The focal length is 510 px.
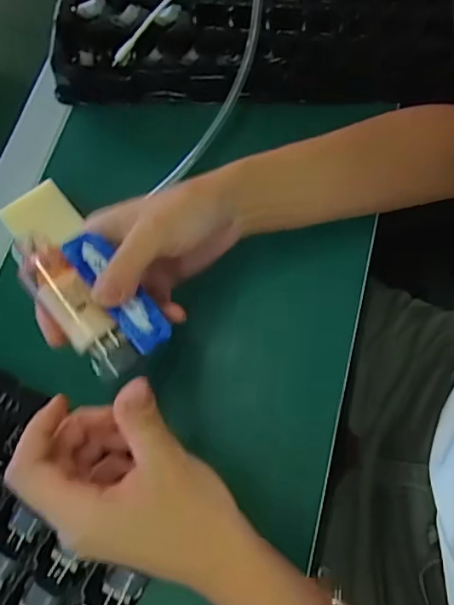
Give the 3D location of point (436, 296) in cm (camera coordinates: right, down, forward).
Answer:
(48.4, -1.3, 113.3)

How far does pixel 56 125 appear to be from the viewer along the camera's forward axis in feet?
1.653

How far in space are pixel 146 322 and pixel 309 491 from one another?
0.891 ft

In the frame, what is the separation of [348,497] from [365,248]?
283mm

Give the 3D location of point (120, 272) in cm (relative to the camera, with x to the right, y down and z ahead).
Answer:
(-5.7, -1.7, 28.5)

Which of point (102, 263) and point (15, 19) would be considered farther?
point (15, 19)

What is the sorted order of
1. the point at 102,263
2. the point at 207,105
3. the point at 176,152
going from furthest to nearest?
the point at 176,152 → the point at 207,105 → the point at 102,263

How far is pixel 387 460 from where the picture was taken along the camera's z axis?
1.559ft

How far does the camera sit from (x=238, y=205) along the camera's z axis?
0.349 m

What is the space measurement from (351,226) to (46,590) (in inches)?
13.13

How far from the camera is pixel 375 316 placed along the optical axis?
0.582 m

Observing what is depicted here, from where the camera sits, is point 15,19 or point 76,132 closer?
point 76,132

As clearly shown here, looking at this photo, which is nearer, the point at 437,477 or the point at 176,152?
the point at 437,477

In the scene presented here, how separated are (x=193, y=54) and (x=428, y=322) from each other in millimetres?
376

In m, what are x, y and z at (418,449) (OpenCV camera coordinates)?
(0.168, 0.128, 0.438)

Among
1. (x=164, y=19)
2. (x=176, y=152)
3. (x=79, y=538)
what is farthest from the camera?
(x=176, y=152)

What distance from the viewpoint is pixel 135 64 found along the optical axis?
464mm

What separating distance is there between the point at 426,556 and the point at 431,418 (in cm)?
10.9

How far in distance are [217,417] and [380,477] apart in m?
0.168

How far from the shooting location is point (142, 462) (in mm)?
267

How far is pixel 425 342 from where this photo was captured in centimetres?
54.2

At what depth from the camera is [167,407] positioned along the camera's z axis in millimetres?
484

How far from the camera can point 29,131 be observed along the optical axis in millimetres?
515
